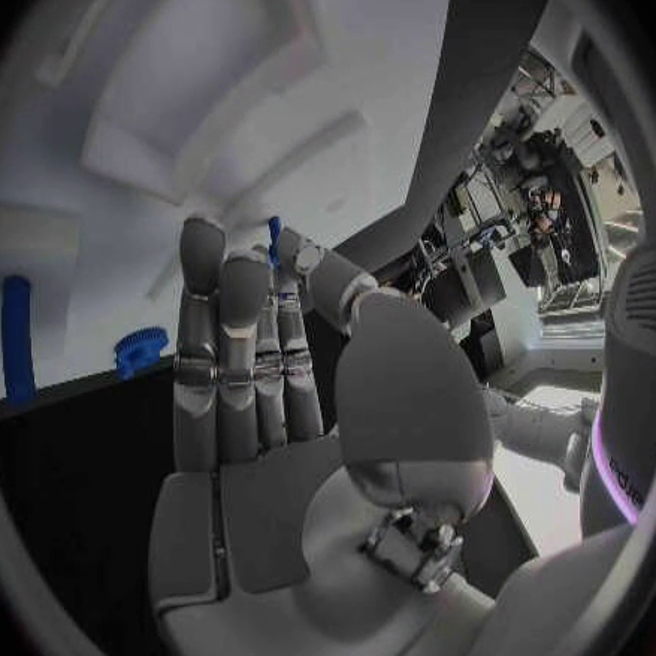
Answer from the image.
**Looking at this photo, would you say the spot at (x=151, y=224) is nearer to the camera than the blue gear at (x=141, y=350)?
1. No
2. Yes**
2

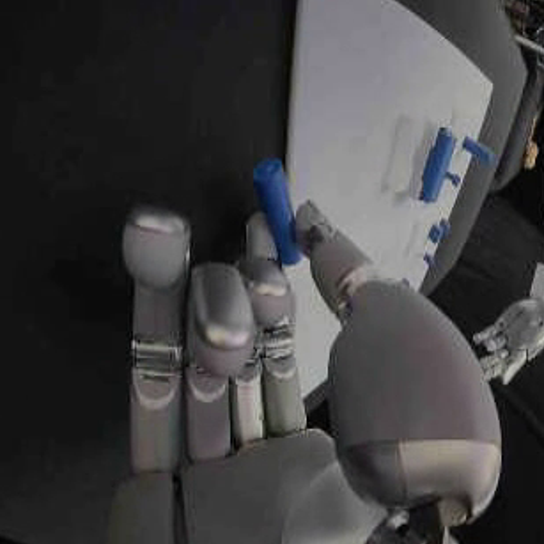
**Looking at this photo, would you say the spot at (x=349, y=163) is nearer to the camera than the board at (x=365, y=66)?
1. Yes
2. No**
2

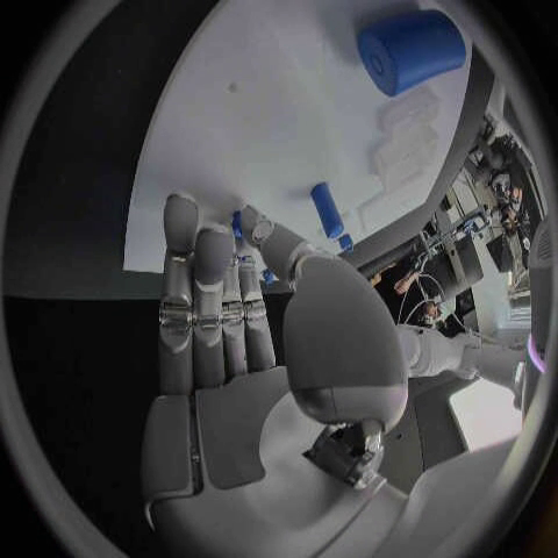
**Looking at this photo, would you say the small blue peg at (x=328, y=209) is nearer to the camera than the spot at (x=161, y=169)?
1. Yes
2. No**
2

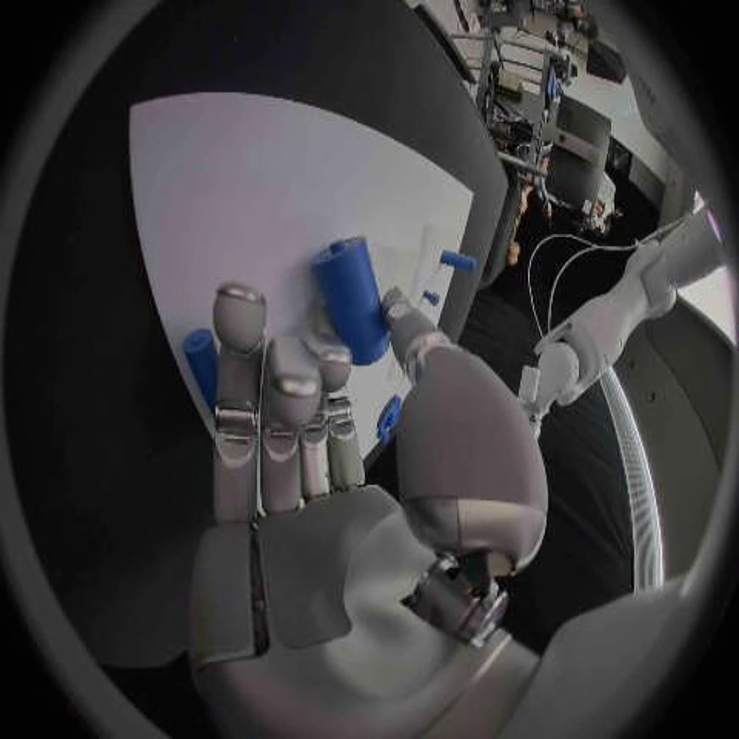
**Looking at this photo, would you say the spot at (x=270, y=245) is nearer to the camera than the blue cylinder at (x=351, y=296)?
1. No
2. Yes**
2

